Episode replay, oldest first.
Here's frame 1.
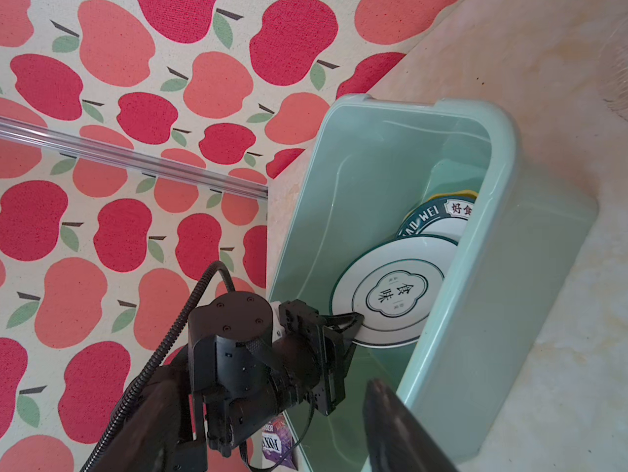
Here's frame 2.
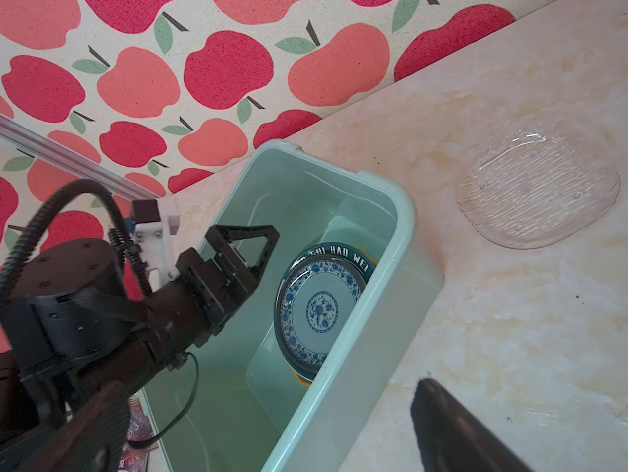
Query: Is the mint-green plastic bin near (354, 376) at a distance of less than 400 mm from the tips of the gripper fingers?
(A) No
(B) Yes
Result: (B) Yes
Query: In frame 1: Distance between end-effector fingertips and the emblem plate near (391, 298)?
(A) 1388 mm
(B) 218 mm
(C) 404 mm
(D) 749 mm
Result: (C) 404 mm
